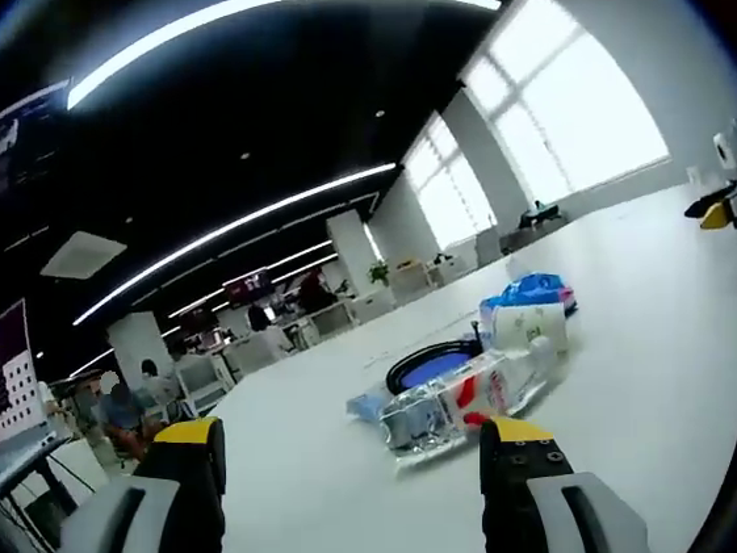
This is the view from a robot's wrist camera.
In camera coordinates, the surface at (426, 243) has a depth of 5.54 m.
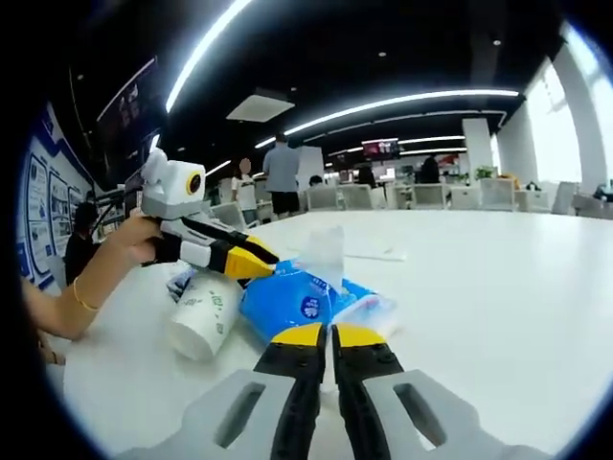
In camera coordinates, the surface at (270, 126) has a depth of 4.38 m.
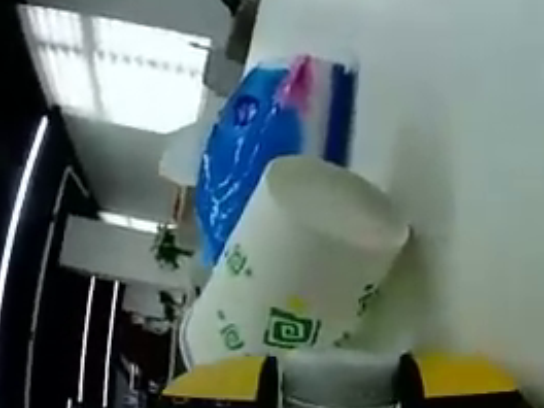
In camera coordinates, the surface at (52, 134) has a depth of 5.29 m.
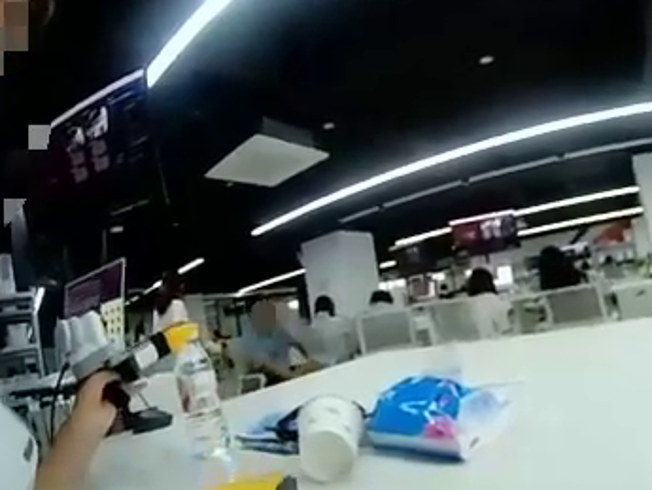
In camera coordinates, the surface at (242, 150) has a depth of 4.07 m.
